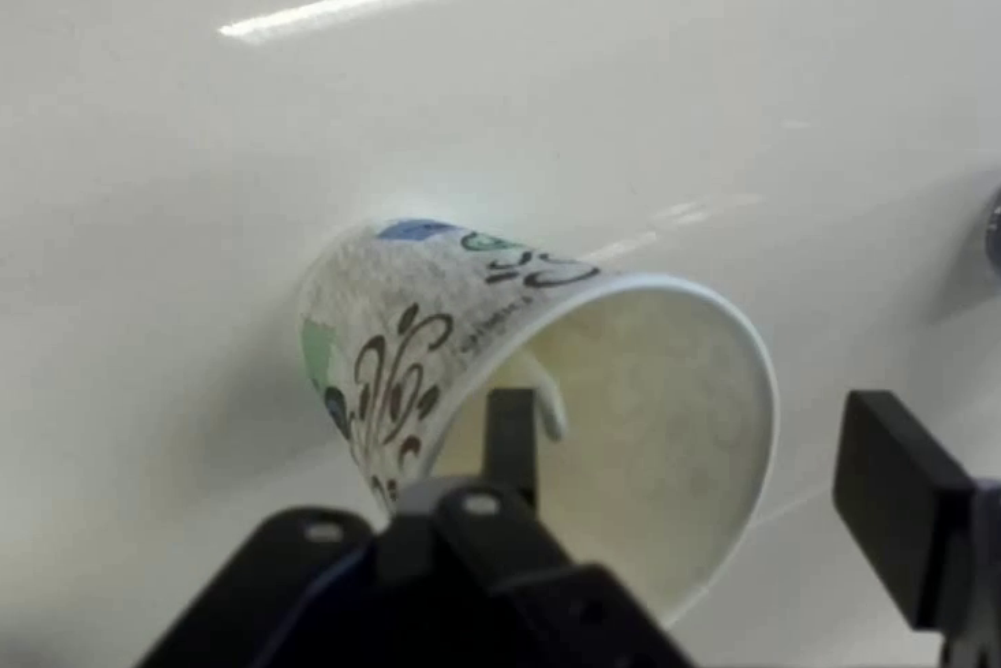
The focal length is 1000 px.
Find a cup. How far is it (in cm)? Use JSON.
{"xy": [448, 313], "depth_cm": 20.3}
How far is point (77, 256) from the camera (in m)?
0.24
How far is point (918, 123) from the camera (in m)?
0.37
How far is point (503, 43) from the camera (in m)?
0.28
